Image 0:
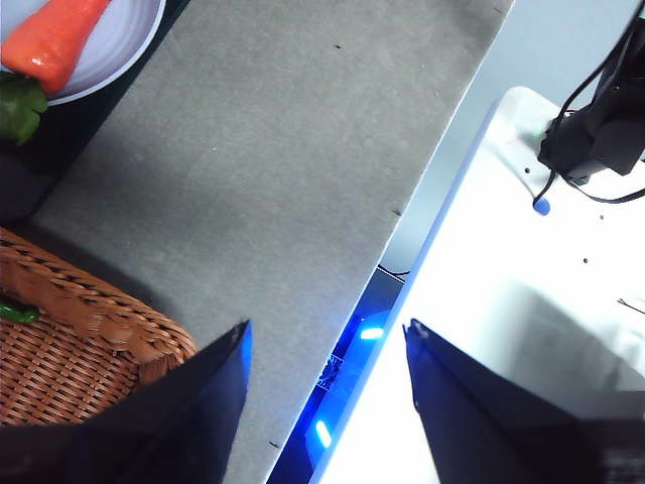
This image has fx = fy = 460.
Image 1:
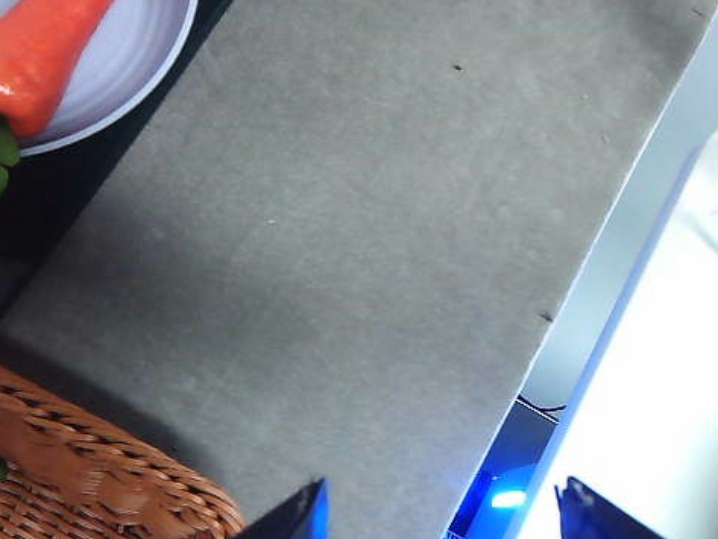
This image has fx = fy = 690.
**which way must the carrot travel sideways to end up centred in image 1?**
right

